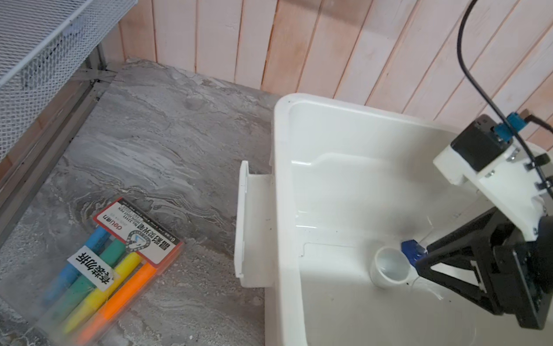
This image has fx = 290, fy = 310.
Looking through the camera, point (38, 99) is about twenty-five centimetres away.
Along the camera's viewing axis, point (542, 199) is twenty-three centimetres out.
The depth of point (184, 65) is fifty-six centimetres.
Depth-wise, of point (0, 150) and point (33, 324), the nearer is point (0, 150).
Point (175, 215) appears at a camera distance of thirty-seven centimetres.
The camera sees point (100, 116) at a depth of forty-four centimetres.
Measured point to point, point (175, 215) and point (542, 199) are thirty-seven centimetres apart.
